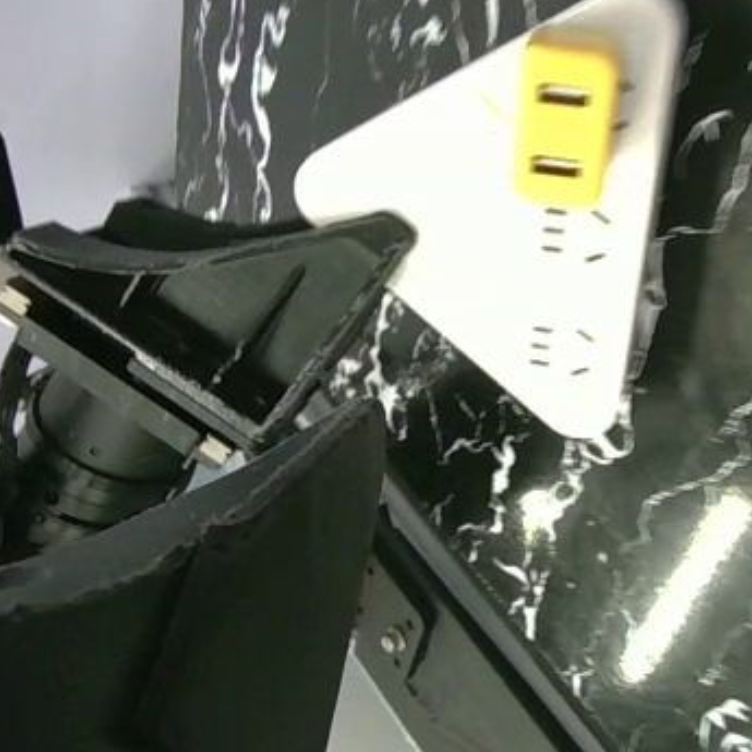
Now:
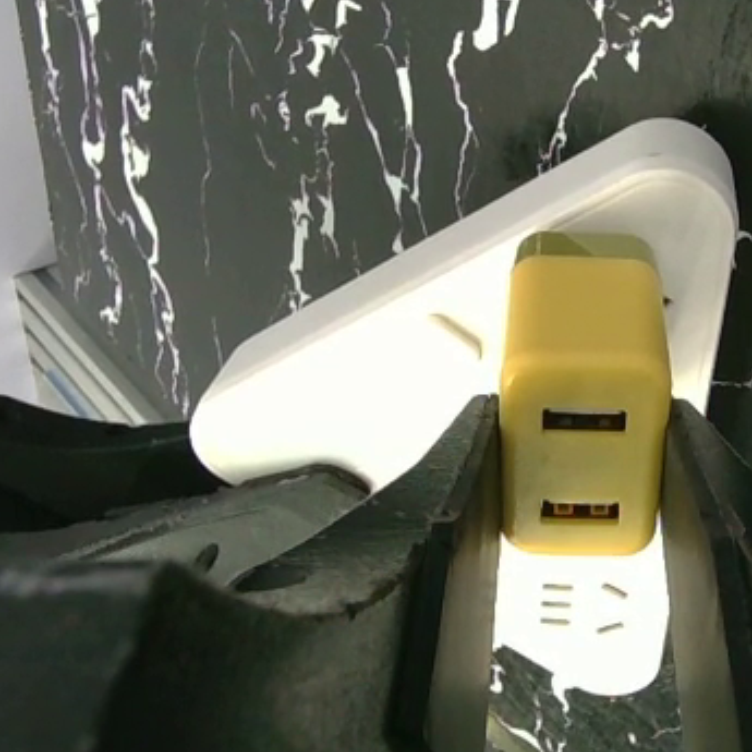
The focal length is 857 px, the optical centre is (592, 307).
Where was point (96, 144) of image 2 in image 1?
[232, 66]
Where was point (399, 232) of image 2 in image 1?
hidden
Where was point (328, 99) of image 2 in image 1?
[432, 21]
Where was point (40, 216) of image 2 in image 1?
[166, 134]
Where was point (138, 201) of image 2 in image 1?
[259, 113]
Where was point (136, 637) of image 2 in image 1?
on the gripper
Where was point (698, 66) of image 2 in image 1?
out of view
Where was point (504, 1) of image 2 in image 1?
out of view
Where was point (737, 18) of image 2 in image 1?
out of view
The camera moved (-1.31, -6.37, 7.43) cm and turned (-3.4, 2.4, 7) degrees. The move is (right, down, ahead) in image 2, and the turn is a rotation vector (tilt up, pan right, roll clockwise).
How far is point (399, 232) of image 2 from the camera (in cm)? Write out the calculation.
In image 1: hidden, so can't triangulate
Estimated depth ~ 26.8 cm
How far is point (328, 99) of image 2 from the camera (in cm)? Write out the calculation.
In image 1: (432, 21)
Lens distortion: small
Without the rotation = (432, 21) rotated by (3.4, -2.4, -7) degrees = (353, -15)
Shift in y = -15 - 99 = -114 px
Pixels from centre = -15 - 307 = -322 px
Depth = (focal length * move down - pixels from centre * move ahead) / shift = (857 * (-6.37) - (-322) * 7.43) / (-114) = (-5459.09 - (-2392.46)) / (-114) = -3066.63 / (-114) = 26.9 cm
